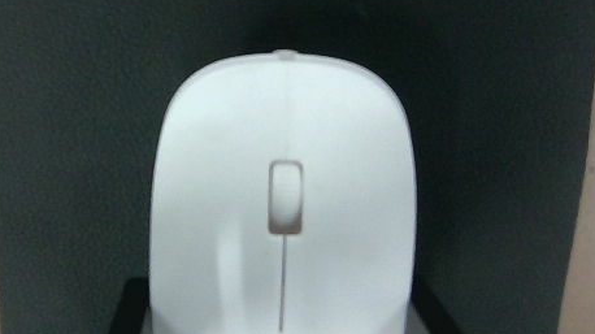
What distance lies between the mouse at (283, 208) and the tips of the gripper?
3.8 centimetres away.
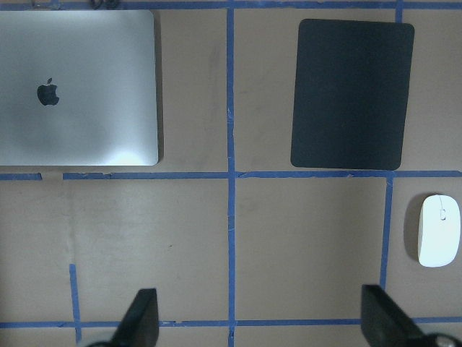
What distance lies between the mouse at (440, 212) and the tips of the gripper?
44.8 centimetres away.
